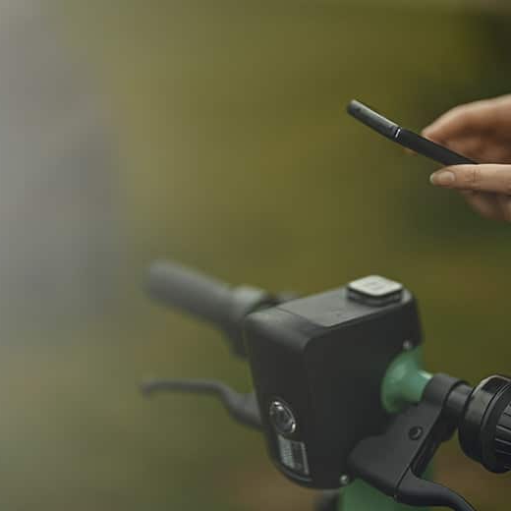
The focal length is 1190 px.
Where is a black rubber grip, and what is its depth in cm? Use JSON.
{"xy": [206, 298], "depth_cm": 93.1}
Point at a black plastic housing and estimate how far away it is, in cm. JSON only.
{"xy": [324, 375], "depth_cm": 73.3}
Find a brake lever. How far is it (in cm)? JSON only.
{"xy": [411, 451], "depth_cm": 74.9}
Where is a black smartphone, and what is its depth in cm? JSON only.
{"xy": [405, 136], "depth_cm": 71.7}
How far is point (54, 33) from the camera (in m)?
1.24
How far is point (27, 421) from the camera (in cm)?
117.6
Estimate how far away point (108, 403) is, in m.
1.28
